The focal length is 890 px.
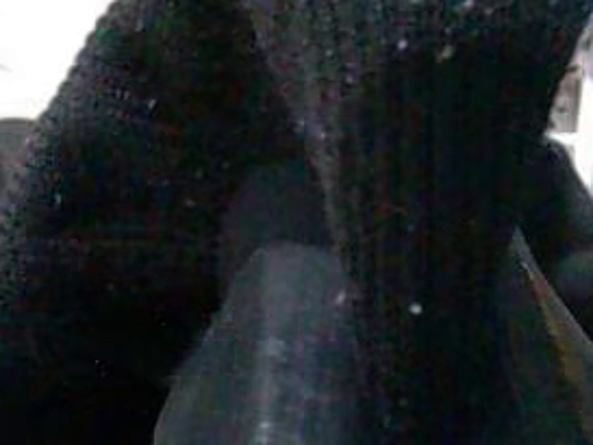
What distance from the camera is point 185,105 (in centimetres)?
8.1

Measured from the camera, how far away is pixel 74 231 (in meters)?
0.085

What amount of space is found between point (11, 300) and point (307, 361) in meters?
0.036

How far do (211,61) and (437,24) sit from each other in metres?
0.032

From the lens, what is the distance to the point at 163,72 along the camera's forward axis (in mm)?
79

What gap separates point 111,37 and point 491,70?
3.8cm

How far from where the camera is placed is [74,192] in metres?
0.083

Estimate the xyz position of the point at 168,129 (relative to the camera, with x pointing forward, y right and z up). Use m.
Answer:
(0.082, -0.012, 0.009)

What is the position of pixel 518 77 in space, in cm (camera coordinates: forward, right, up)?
(5.4, 1.4, 0.9)

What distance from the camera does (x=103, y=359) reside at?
0.092 m

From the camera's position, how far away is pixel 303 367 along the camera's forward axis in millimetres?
61

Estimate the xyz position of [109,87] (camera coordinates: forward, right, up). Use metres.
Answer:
(0.079, -0.017, 0.012)

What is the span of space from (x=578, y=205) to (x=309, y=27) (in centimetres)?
7.1

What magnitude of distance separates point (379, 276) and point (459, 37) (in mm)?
16

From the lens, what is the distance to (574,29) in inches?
2.12

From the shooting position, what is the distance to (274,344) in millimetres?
63

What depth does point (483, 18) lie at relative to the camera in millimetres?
51
